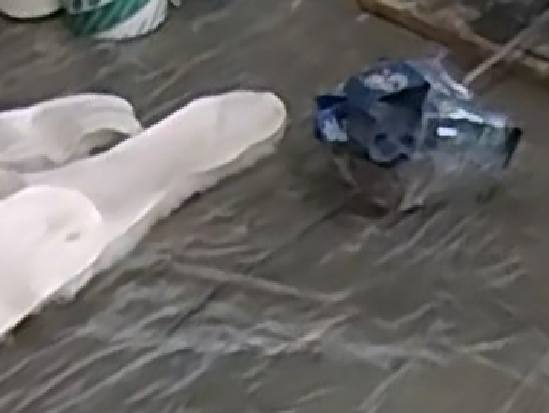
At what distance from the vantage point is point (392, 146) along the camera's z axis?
71.0 cm

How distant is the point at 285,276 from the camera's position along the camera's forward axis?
2.369 feet

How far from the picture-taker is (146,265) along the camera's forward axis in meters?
0.74

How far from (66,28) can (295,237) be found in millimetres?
315

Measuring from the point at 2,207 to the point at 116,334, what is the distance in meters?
0.10

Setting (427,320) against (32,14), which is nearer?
(427,320)

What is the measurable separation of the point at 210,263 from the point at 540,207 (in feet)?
0.69

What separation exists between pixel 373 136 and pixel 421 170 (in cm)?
5.2

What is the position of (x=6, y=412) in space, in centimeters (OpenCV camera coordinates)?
(-14.0, 10.7, 66.2)

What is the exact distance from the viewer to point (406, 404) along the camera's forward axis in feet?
2.12

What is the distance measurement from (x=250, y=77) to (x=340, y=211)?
0.529 feet

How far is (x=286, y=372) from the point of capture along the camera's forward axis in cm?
66.8

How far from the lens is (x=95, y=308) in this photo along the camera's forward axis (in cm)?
70.9

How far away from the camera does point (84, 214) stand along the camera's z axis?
2.374 feet

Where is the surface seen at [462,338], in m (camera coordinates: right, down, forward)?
(0.105, 0.073, 0.676)

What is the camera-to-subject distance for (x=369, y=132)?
0.70m

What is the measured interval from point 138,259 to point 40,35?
0.28 metres

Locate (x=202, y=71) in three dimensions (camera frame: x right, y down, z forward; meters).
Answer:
(-0.054, -0.101, 0.906)

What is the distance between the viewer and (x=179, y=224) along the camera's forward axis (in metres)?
0.76
